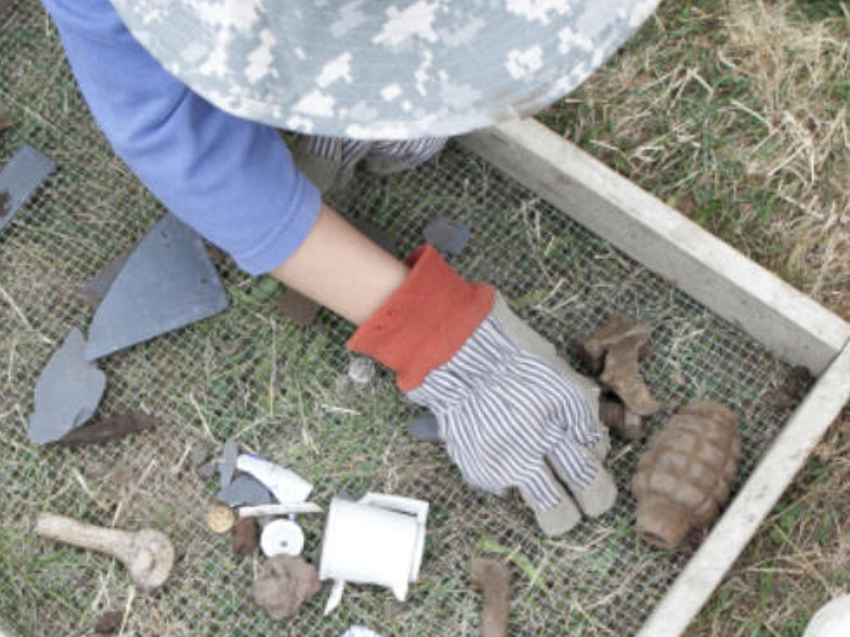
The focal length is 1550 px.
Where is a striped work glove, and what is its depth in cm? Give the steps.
Location: (493, 393)
Edges: (399, 285), (602, 512)
Span in pixels = √((602 − 399)² + (512 − 285)²) = 305 px
Physical span ≈ 17.1 cm
Depth = focal length × physical span ÷ span in pixels = 1550 × 17.1 ÷ 305 = 86.9 cm
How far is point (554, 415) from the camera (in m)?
0.870
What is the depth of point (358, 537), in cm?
90.2
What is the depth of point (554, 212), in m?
0.951
